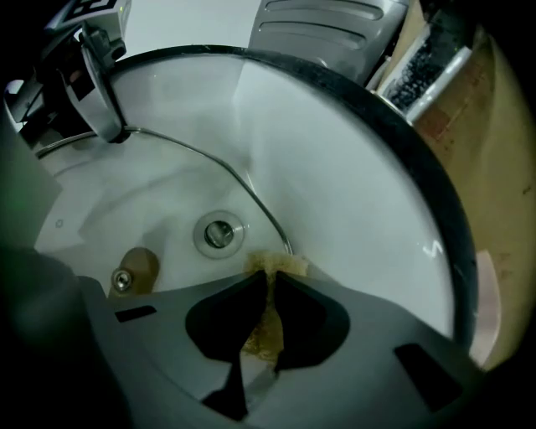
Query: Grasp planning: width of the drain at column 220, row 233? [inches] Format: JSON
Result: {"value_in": 2.4}
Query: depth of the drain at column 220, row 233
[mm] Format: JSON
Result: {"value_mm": 147}
